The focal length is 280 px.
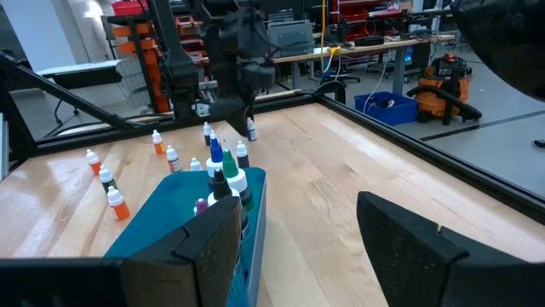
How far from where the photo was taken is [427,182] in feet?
1.254

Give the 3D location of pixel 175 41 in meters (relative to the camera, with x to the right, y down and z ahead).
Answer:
(-0.226, -0.258, 0.623)

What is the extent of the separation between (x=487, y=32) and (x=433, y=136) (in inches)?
96.44

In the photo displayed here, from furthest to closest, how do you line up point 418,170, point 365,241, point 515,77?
point 418,170 > point 515,77 > point 365,241

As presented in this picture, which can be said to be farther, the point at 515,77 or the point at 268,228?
the point at 268,228

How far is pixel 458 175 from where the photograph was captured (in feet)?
1.255

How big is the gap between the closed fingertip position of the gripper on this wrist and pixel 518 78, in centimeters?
14.1

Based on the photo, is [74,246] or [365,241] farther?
[74,246]

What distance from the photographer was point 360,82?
3.636 meters

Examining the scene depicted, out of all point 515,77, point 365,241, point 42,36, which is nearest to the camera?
point 365,241

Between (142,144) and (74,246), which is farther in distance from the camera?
(142,144)

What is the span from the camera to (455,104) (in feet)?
7.836

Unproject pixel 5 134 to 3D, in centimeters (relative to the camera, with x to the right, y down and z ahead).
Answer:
(-55.6, -4.1, 56.2)

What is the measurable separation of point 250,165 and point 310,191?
133 millimetres

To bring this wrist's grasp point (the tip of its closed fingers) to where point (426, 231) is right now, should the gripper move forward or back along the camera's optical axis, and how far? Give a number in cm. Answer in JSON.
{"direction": "back", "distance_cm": 3.9}

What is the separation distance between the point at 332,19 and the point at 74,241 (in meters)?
3.765

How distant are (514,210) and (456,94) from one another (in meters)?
2.588

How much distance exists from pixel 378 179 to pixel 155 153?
44.0cm

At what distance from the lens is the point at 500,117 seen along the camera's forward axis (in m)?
2.492

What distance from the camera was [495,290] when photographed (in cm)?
4.7

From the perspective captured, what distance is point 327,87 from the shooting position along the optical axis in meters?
0.770

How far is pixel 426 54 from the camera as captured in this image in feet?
10.305

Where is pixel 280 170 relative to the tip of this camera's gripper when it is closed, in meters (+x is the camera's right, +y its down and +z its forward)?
(-0.001, 0.009, 0.349)

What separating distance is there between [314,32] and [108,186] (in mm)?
2679

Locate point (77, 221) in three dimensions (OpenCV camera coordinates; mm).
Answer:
(-282, 95, 388)

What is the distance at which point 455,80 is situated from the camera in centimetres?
239.5

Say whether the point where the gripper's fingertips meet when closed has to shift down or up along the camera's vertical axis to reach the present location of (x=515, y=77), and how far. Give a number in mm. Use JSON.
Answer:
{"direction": "up", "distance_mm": 61}
